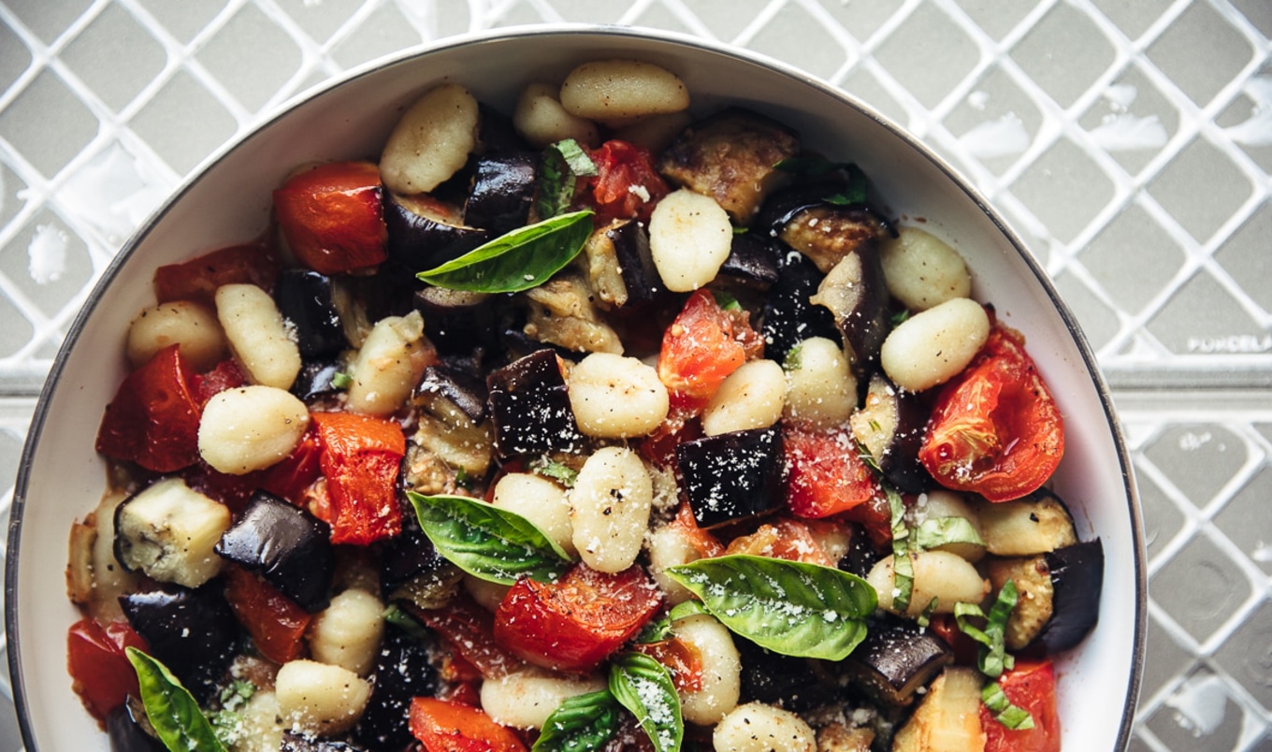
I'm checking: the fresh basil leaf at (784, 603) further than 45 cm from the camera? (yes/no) no
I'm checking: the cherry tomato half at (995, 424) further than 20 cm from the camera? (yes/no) yes
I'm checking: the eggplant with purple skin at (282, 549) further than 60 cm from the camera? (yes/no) no
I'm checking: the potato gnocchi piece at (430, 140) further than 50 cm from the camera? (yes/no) no
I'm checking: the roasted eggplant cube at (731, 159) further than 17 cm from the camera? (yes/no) yes
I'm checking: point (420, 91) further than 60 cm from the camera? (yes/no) no
